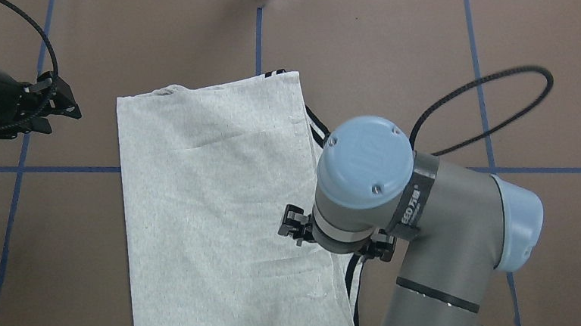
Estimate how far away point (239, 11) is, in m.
1.021
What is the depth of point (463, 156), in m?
0.912
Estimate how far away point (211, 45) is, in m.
0.988
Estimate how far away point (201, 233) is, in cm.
85.4
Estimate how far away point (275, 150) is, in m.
0.903
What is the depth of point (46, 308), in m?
0.813
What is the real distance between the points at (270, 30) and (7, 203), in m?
0.562
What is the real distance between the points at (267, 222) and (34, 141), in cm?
42.9
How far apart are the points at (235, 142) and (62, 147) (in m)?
0.297
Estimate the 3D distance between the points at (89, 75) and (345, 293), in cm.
60.5
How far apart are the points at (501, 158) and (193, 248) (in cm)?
54.5
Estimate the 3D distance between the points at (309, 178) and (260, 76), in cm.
21.0
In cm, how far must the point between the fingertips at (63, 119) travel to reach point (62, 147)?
17.7
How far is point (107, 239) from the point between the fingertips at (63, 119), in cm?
20.5
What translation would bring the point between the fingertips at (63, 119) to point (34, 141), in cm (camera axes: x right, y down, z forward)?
-11.6, 0.3, 16.9
